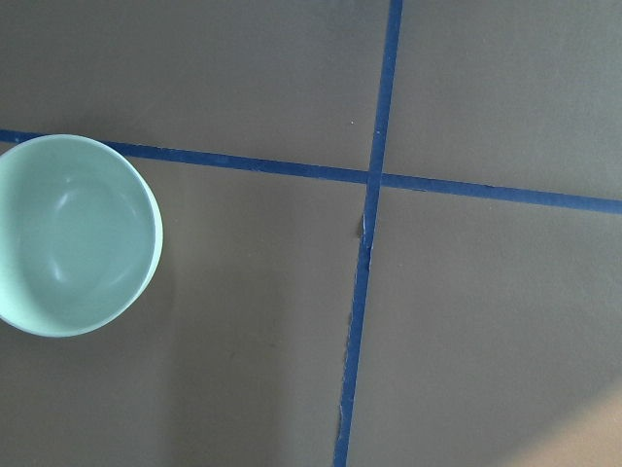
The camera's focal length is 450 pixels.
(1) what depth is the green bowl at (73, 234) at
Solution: 35.2 cm
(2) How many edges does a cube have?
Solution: A cube has 12 edges.
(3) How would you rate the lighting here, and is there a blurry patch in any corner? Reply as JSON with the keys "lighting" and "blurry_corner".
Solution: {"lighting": "dim", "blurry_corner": "bottom right"}
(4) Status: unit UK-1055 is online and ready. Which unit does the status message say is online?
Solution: The status message says unit UK-1055 is online.
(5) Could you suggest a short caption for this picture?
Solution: Pale green bowl on grey tiles
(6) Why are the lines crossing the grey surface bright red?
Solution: The lines crossing the grey surface are actually blue, not red.
